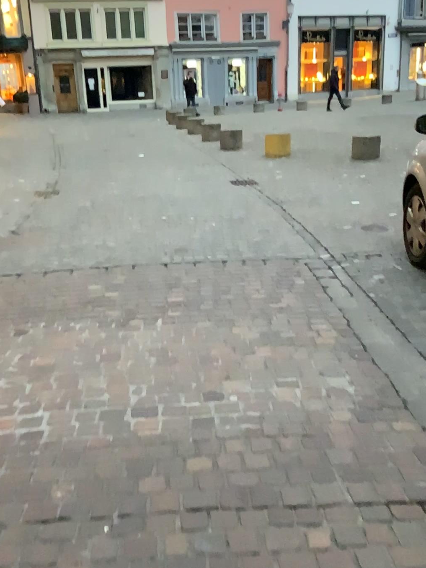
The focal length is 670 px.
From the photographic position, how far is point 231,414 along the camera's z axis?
281cm

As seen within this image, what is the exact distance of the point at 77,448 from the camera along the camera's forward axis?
8.40 ft

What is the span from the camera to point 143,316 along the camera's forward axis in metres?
4.16

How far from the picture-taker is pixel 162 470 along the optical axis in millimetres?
2369

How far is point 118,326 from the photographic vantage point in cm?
402

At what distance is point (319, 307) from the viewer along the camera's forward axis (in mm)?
4185

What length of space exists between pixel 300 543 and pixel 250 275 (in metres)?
3.04

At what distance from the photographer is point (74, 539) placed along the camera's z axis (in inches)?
79.0

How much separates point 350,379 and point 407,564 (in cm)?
132

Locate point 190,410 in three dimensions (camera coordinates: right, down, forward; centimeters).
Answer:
(-10, 55, 285)

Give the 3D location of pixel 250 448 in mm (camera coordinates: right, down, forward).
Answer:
(141, 625, 2510)

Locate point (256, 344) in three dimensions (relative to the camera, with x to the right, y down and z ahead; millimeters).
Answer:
(235, 330, 3602)

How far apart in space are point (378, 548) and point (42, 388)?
5.95ft

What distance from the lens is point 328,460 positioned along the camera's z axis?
241cm

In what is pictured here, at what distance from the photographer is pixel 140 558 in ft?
6.26
